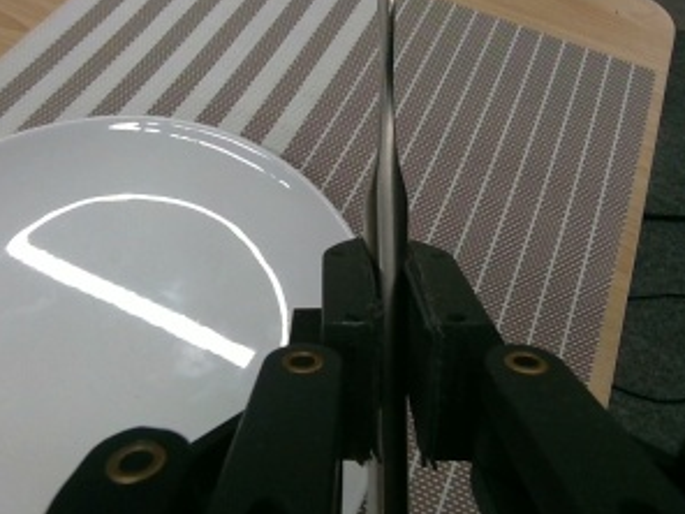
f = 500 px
> If I'm looking through this camera, how far away is the spot at (528, 21)?
[A] 161 millimetres
[B] 93 millimetres
[C] 278 millimetres
[D] 482 millimetres
C
> So which is further, the spot at (588, 98) or the spot at (114, 295)?
[A] the spot at (588, 98)
[B] the spot at (114, 295)
A
> Relative to the camera, is the spot at (216, 309) nearer than the spot at (308, 86)?
[A] Yes
[B] No
A
> Can you tell how far the spot at (549, 42) is from the camera?
[A] 463 millimetres
[B] 271 millimetres
B
> How far into the scene is the spot at (8, 38), counting from the camera?
[A] 248 millimetres
[B] 127 millimetres
A
> Measure how far the spot at (114, 295) and the spot at (216, 309) are from each other.
[A] 74 millimetres
[B] 39 millimetres
[C] 141 millimetres
B
